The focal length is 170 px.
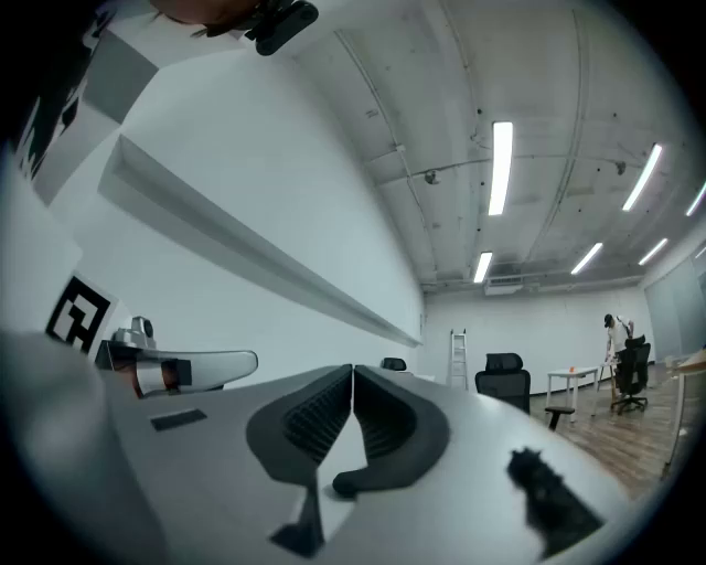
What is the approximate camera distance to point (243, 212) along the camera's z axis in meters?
0.552

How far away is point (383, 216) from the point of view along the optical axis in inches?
85.25

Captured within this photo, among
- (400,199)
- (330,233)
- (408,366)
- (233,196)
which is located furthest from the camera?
(408,366)

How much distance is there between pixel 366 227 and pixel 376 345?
1354mm

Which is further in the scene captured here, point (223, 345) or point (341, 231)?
point (341, 231)

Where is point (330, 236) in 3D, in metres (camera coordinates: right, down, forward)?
(-0.168, -0.288, 1.061)

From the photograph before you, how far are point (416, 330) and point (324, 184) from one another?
11.357 ft

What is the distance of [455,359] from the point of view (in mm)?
4045

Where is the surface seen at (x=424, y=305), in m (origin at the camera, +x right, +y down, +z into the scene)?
(2.171, 0.780, 5.051)

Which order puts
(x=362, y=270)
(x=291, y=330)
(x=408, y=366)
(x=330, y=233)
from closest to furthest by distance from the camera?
(x=291, y=330)
(x=330, y=233)
(x=362, y=270)
(x=408, y=366)

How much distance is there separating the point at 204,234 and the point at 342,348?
118.7 centimetres

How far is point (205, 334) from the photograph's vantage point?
49.3 centimetres

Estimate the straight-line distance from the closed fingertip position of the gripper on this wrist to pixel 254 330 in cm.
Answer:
76.2

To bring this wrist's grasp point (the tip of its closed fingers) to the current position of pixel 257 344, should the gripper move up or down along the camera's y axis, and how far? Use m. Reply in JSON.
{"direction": "down", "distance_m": 0.247}

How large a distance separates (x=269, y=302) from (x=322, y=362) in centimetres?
57.3

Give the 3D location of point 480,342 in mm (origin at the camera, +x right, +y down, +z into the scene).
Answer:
(3488, 1740, 3873)

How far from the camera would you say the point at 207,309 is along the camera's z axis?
51.8 centimetres

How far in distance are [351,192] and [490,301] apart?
5.098m

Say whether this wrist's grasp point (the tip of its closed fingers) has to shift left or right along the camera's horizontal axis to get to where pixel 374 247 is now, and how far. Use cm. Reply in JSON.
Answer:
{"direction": "right", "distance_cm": 20.4}

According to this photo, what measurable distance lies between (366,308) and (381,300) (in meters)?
0.337

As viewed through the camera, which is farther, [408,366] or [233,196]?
[408,366]

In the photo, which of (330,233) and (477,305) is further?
(477,305)

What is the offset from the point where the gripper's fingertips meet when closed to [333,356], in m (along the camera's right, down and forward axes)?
(-0.161, 0.523, 1.077)

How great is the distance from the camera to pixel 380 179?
6.364 feet

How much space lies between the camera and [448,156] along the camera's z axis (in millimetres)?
1677

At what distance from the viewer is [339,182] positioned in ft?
4.032

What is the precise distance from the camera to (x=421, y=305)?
15.024 feet
